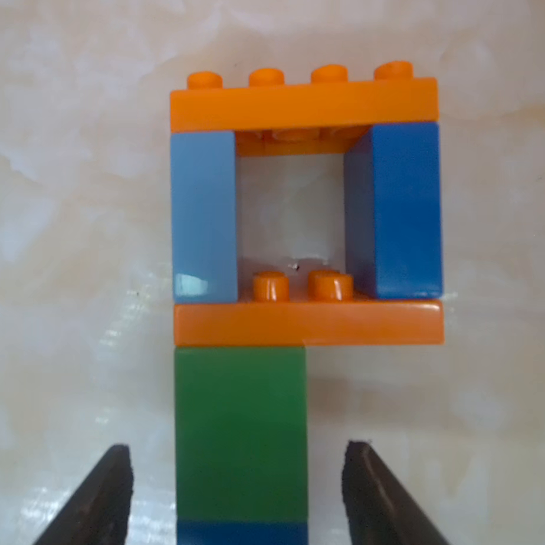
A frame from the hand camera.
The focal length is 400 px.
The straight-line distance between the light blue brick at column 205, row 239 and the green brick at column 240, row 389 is 0.034 metres.
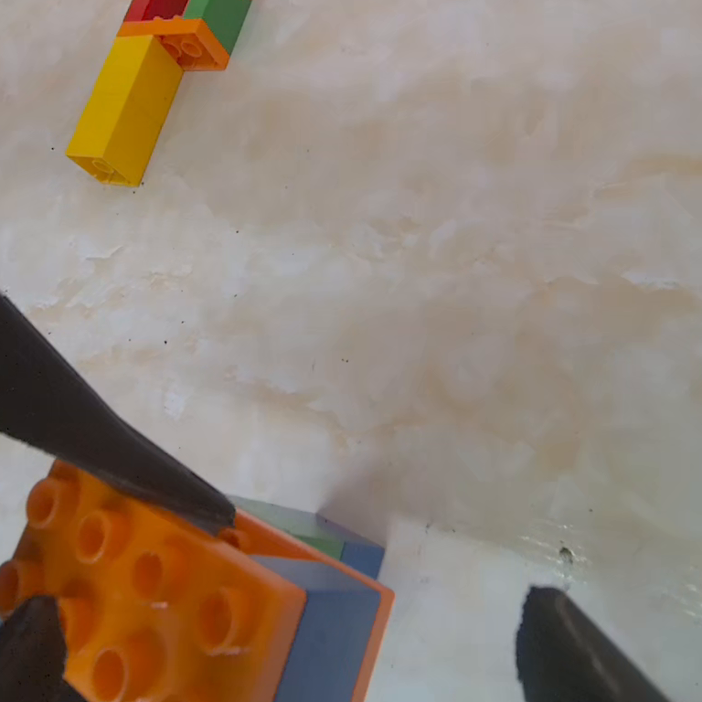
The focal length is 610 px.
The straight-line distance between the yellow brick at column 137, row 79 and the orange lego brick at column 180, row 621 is 0.297 metres.
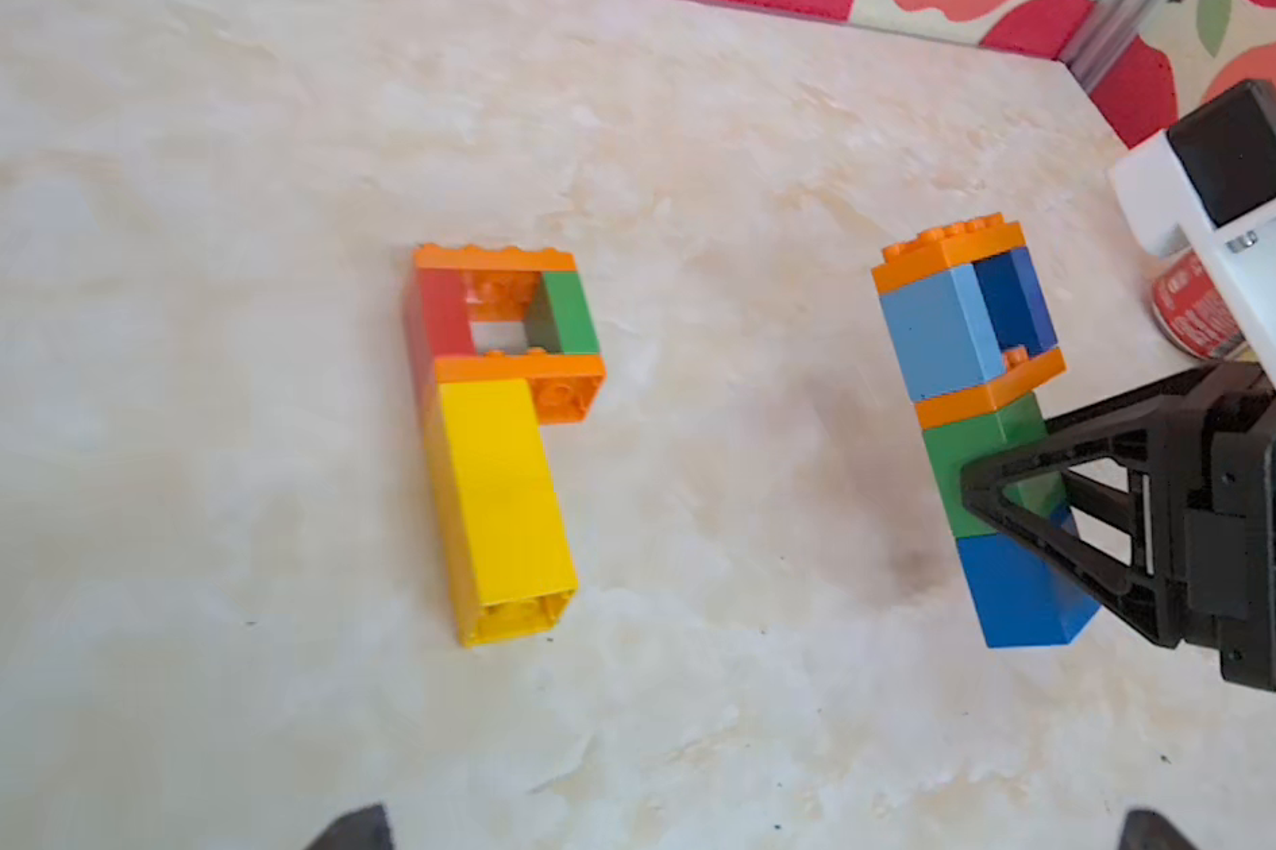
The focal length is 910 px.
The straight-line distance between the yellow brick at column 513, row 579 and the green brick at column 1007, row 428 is 0.165 metres.
